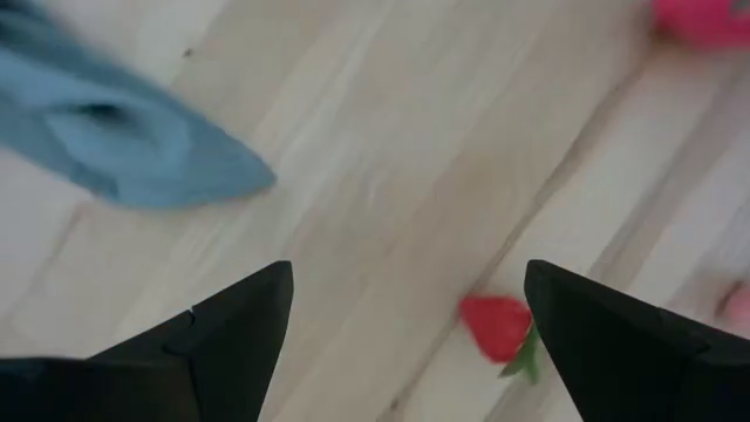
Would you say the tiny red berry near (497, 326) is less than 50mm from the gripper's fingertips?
no
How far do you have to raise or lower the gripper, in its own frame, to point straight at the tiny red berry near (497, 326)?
55mm down
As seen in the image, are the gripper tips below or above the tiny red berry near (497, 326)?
above
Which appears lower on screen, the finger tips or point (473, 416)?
point (473, 416)
